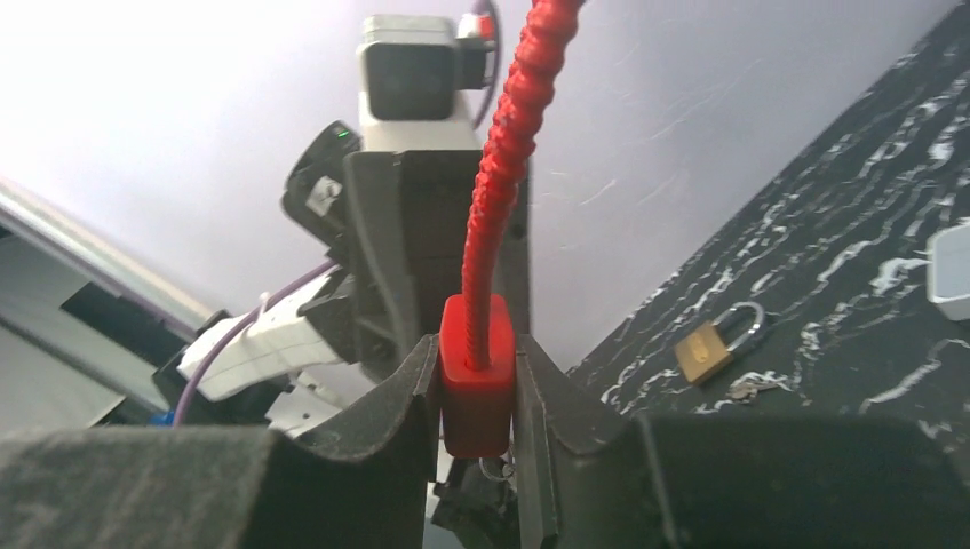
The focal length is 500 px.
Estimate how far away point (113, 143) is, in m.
0.695
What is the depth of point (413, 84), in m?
0.224
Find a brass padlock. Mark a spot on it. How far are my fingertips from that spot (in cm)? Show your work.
Where the fingertips would meet: at (479, 343), depth ~ 14.9 cm
Brass padlock: at (701, 351), depth ~ 51.8 cm
Forward = object depth - fingertip depth = 51.8 - 14.9 = 36.9 cm
Right of the fingertips ~ 22.8 cm
Down from the fingertips ~ 5.7 cm
Straight-line distance = sqrt(forward**2 + right**2 + down**2) = sqrt(36.9**2 + 22.8**2 + 5.7**2) = 43.7 cm
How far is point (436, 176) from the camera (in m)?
0.224
